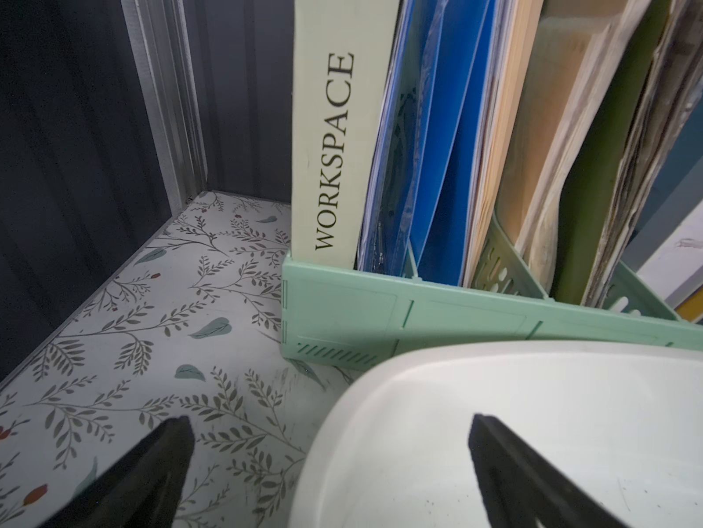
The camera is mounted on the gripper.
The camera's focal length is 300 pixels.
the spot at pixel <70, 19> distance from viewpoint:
230 millimeters
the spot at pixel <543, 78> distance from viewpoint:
186 millimeters
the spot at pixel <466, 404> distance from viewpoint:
157 millimeters
